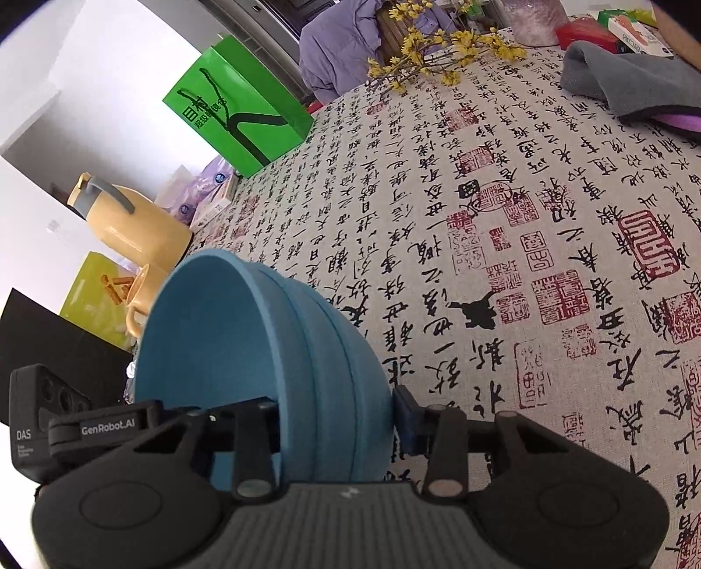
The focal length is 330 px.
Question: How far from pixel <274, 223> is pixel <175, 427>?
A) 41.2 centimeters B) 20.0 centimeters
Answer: A)

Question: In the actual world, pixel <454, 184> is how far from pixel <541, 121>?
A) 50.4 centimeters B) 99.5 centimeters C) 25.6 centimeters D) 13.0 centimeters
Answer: D)

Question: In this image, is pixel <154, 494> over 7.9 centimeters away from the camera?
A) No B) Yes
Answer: A)

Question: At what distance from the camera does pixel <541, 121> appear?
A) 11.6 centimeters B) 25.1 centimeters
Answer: B)

